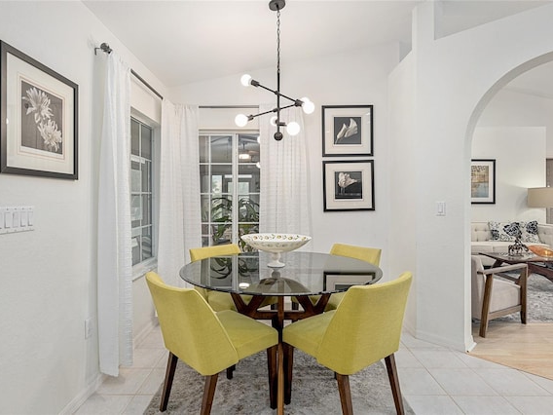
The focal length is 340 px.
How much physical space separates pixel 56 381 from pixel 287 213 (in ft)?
8.07

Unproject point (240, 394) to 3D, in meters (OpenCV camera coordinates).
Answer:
(-0.23, 1.19, 2.18)

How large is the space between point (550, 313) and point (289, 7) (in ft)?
13.3

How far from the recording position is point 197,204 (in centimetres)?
376

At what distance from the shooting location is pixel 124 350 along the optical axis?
238 cm

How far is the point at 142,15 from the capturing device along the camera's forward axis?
239cm

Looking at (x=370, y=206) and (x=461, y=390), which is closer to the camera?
(x=461, y=390)

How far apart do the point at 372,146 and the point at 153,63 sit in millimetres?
2442

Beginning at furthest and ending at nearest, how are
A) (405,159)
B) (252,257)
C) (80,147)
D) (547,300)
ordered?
1. (547,300)
2. (405,159)
3. (252,257)
4. (80,147)

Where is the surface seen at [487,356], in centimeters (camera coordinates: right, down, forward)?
(166, 117, 269)

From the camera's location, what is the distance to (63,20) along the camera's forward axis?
1.93m

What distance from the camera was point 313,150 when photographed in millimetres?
3924

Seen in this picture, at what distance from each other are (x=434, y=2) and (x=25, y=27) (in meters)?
3.02

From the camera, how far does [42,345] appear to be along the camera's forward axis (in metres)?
1.73

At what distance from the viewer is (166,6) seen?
2.38m

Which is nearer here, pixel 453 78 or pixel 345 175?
pixel 453 78

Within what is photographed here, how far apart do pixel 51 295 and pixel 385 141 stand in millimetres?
3424

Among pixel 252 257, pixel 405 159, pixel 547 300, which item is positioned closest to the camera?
pixel 252 257

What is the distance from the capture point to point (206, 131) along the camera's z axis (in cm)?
396

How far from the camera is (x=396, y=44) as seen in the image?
3.87m

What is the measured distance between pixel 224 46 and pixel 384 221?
2.50 m

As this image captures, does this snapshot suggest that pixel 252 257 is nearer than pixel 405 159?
Yes

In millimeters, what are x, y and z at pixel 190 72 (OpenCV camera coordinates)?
(-905, -1417, 3579)
